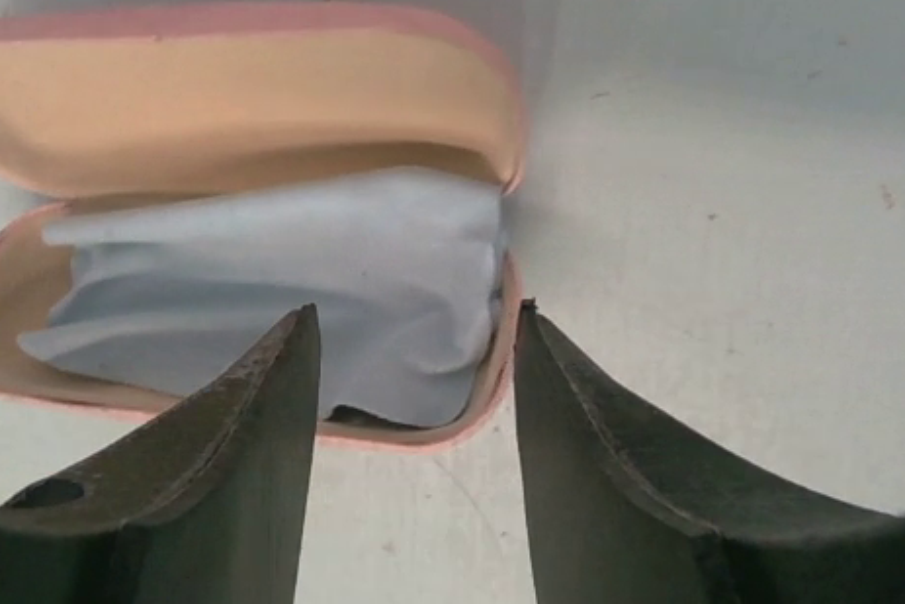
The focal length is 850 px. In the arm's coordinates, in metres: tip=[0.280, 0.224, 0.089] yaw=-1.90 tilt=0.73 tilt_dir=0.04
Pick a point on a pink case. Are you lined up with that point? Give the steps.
Pink case: pixel (137, 108)
Going straight down, the gripper lands at: (489, 255)
Gap right in the image ≈ -0.093 m
Gap up in the image ≈ 0.034 m
Image right, in the arm's axes = (cos(yaw), sin(yaw)) = (cos(-1.90), sin(-1.90)) = (-0.323, -0.946)
Image up, in the arm's axes = (-sin(yaw), cos(yaw)) = (0.946, -0.323)
Move = gap right × image right + gap up × image up = -0.093 × (-0.323, -0.946) + 0.034 × (0.946, -0.323) = (0.062, 0.077) m
New position = tip + move = (0.280, 0.224) + (0.062, 0.077) = (0.342, 0.301) m
Length of the move = √(0.062² + 0.077²) = 0.099 m
Lined up (within 0.02 m)? 0.099 ≥ 0.02, so no
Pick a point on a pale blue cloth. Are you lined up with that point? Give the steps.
Pale blue cloth: pixel (372, 245)
Going straight down, the gripper lands at: (489, 255)
Gap right in the image ≈ -0.033 m
Gap up in the image ≈ -0.002 m
Image right, in the arm's axes = (cos(yaw), sin(yaw)) = (cos(-1.90), sin(-1.90)) = (-0.323, -0.946)
Image up, in the arm's axes = (-sin(yaw), cos(yaw)) = (0.946, -0.323)
Move = gap right × image right + gap up × image up = -0.033 × (-0.323, -0.946) + (-0.002) × (0.946, -0.323) = (0.009, 0.032) m
New position = tip + move = (0.280, 0.224) + (0.009, 0.032) = (0.289, 0.256) m
Length of the move = √(0.009² + 0.032²) = 0.033 m
Lined up (within 0.02 m)? 0.033 ≥ 0.02, so no
